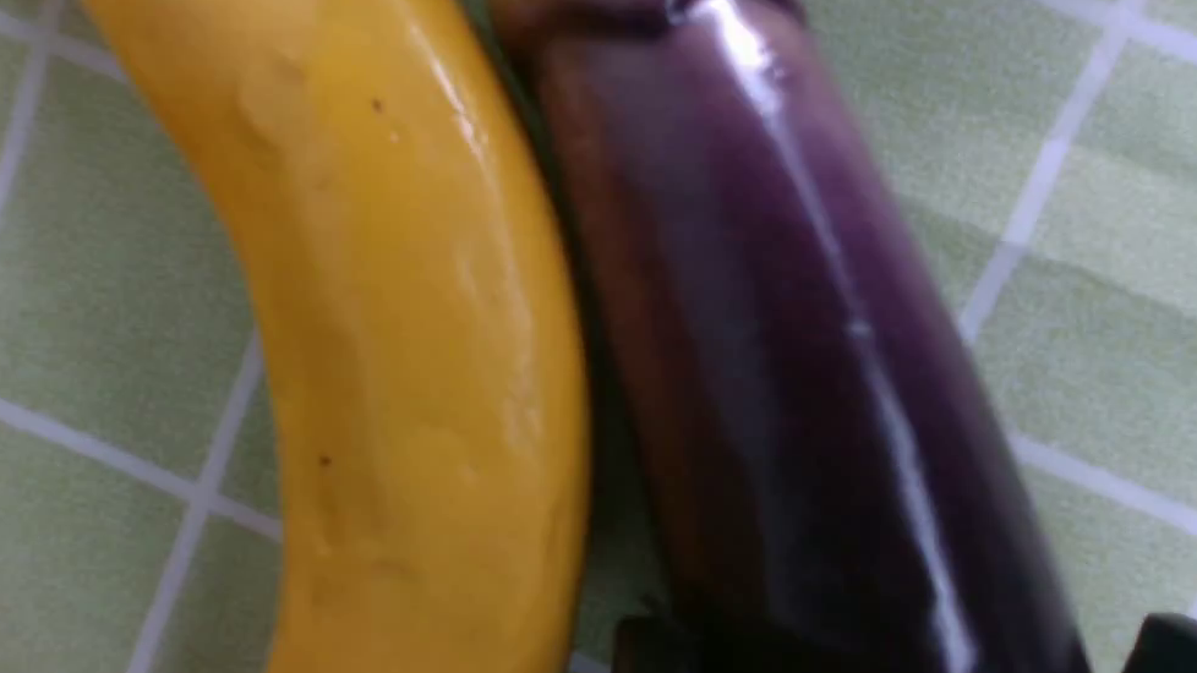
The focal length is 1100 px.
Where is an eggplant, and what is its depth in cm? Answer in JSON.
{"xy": [787, 335], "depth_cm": 9.6}
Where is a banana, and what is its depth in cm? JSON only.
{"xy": [408, 371], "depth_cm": 10.0}
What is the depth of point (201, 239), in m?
0.143
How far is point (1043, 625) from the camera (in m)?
0.095
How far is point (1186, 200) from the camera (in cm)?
12.4
